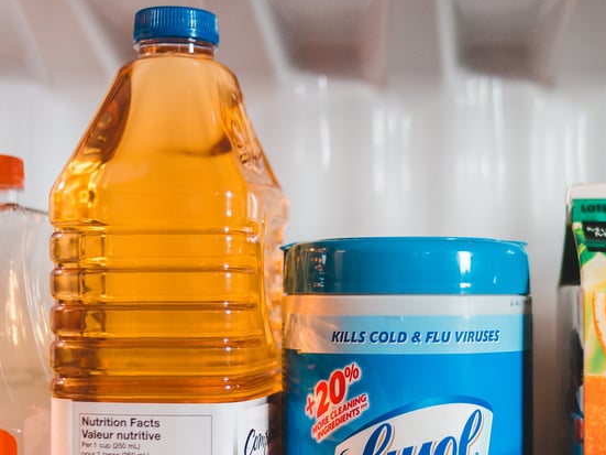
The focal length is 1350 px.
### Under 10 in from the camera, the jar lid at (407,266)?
No

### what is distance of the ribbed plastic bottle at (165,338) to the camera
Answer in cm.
It's 56.9 cm away.

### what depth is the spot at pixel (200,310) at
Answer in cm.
Close to 57.2 cm.

